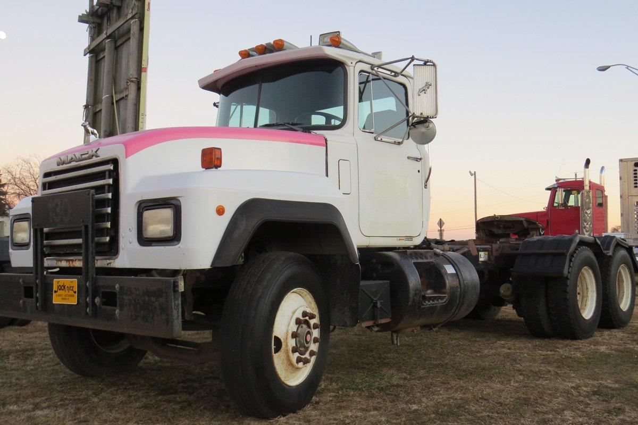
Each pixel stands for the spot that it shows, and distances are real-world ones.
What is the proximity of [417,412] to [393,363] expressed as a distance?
1690 mm

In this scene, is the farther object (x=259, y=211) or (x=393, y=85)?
(x=393, y=85)

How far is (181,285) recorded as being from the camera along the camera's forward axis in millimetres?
3496

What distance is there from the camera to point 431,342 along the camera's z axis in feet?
23.1

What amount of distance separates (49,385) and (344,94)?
3.38m

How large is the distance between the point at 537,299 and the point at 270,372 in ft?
14.4

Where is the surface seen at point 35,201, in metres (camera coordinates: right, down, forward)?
(-1.95, -0.08, 4.23)

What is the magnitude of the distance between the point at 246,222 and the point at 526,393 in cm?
257

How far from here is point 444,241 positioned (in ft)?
25.6

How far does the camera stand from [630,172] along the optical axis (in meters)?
18.6

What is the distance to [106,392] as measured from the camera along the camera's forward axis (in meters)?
4.77

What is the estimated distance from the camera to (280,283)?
3.90 metres

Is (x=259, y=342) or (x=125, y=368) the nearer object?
(x=259, y=342)

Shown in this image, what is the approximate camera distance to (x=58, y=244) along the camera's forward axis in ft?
13.6

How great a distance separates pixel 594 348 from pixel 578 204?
9237 mm

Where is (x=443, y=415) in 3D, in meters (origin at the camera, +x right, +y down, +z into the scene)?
(0.82, 1.34, 4.07)

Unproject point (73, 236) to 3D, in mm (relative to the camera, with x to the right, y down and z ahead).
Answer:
(-1642, 163, 4105)

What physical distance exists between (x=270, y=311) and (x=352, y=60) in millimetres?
2404

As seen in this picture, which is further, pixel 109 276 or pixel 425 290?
pixel 425 290

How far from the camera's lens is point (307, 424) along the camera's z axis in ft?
12.6

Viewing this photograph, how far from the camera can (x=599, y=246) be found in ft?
26.0
